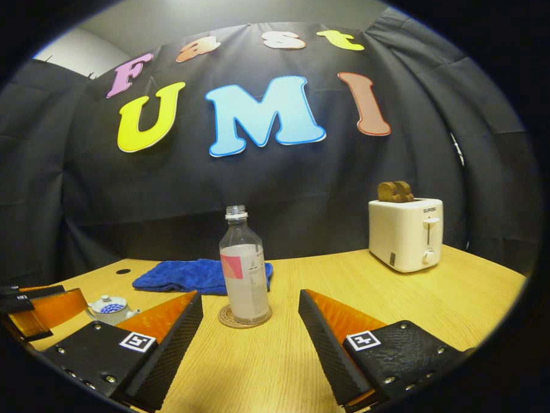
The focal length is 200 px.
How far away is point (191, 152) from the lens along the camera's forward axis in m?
0.56

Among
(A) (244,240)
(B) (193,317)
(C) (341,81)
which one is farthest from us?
(C) (341,81)

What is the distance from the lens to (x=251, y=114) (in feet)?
1.78

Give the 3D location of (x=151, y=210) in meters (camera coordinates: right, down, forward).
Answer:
(-0.424, 0.013, 0.574)

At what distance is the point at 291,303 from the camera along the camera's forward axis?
299mm

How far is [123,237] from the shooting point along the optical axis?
589mm

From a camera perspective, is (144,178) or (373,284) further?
(144,178)

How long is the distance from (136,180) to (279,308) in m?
0.66

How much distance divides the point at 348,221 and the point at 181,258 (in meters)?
0.55

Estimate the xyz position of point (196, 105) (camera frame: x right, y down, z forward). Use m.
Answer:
(-0.260, -0.407, 0.558)

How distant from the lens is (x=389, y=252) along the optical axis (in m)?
0.36

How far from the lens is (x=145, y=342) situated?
0.05 meters

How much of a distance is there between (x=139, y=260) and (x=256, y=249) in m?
0.63

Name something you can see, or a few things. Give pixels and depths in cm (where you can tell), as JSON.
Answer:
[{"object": "round coaster", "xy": [224, 319], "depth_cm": 25.3}, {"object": "toaster", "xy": [405, 234], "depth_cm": 30.2}, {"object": "table", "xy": [406, 303]}, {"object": "water bottle", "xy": [244, 273]}]

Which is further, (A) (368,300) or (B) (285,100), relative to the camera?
(B) (285,100)

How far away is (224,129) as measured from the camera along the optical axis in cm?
55.2

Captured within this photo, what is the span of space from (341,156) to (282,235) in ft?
1.03

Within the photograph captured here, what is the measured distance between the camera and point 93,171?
579 millimetres
